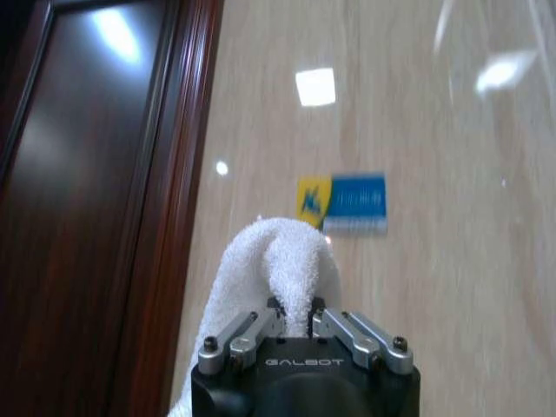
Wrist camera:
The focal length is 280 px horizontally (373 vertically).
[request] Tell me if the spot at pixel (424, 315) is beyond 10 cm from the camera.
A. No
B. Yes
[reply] B
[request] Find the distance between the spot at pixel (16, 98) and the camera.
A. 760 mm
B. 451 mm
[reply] A
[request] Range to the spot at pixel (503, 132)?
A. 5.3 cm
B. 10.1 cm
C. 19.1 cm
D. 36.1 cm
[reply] D
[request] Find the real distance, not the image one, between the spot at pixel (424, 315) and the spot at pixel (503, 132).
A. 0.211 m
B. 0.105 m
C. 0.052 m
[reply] A
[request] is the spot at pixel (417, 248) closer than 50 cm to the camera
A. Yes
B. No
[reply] A
